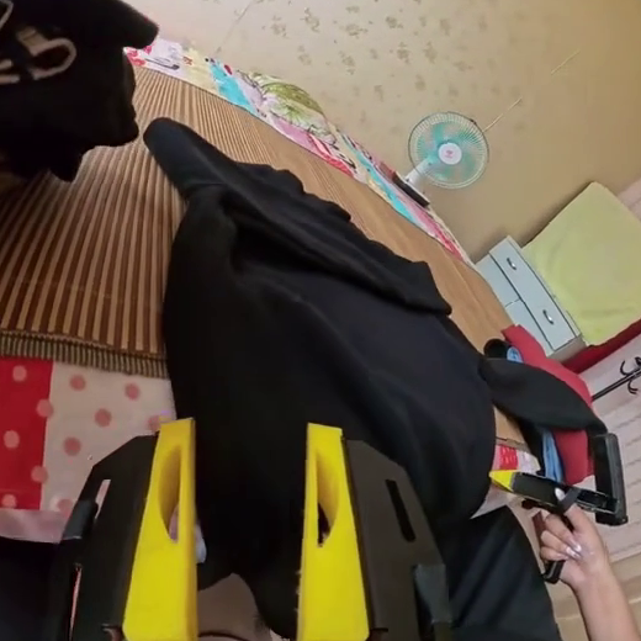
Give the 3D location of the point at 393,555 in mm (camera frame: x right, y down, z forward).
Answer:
(20, 53, 69)

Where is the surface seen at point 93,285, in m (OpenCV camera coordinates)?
(-0.139, -0.031, 0.191)

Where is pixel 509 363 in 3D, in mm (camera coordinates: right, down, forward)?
(368, 59, 636)

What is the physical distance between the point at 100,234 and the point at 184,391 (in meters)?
0.145

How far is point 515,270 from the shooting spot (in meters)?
2.466

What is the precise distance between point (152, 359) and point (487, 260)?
2.871 m

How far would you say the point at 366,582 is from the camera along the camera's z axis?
6.1 cm

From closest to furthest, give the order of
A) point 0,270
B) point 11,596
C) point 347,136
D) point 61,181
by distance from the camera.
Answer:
point 11,596
point 0,270
point 61,181
point 347,136

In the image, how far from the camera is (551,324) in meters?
2.152

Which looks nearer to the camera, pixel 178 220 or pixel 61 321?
pixel 61 321

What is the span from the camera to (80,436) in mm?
139

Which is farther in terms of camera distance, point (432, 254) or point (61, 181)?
point (432, 254)

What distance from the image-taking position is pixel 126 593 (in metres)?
0.047

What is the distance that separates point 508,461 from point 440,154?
1.618 metres

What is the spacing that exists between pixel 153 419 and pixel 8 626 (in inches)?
5.70

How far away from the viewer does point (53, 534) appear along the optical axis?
12.9 centimetres

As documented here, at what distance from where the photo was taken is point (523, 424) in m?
0.681

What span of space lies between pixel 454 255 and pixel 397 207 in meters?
0.334

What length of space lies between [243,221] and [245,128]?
0.548 metres

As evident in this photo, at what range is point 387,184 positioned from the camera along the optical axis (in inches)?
62.09

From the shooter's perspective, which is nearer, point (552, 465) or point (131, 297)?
point (131, 297)

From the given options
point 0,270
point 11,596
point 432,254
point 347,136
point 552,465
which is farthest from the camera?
point 347,136

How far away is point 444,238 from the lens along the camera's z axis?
155.6 centimetres
